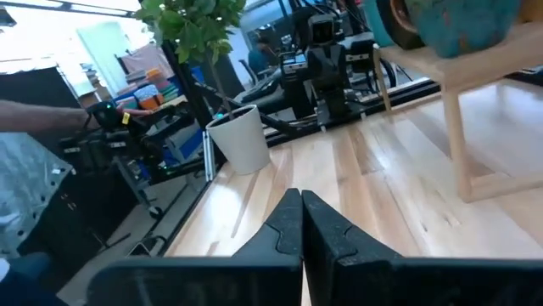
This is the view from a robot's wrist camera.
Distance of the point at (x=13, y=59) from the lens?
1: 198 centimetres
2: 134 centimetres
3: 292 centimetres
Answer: 3
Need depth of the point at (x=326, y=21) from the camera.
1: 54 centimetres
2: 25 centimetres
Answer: 1
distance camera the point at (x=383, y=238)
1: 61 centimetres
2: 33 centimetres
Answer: 2
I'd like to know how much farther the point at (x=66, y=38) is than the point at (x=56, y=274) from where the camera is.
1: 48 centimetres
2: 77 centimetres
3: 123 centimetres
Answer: 3
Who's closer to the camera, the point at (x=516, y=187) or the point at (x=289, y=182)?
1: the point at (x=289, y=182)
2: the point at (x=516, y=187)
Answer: 2
